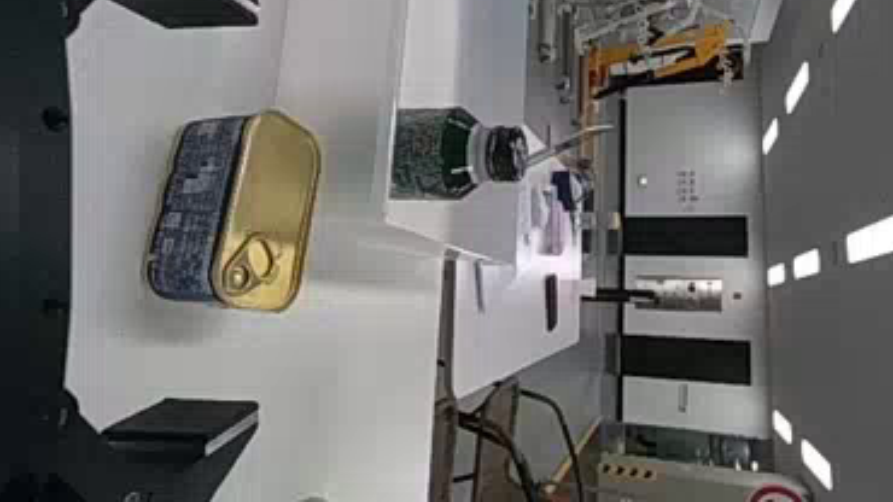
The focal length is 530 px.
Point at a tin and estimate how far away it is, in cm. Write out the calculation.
Position in the image: (269, 213)
Opposite edges: (218, 303), (249, 117)
Size in the image = sqrt((249 - 218)^2 + (303 - 117)^2) = 189 px
Actual size ≈ 9.1 cm
Distance from the camera = focal length * actual size / size in the image = 530 * 9.1 / 189 = 25.5 cm
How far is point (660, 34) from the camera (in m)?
4.76
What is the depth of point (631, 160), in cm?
756.4
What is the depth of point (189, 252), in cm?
24.1
